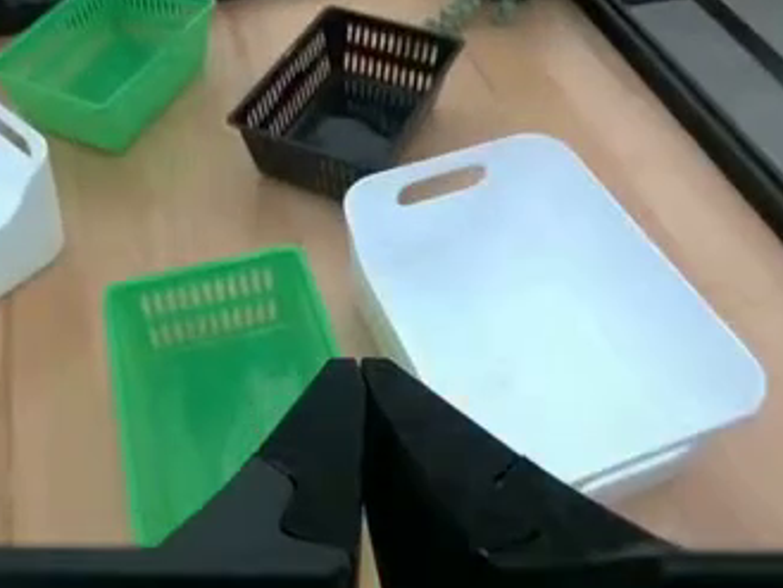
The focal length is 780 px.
Keeping the green basket at pixel (x=96, y=70) where it is, which way must the black basket at pixel (x=329, y=117) be moved to reach it, right or left? left
Is the black basket at pixel (x=329, y=117) slimmer than 20 centimeters? yes
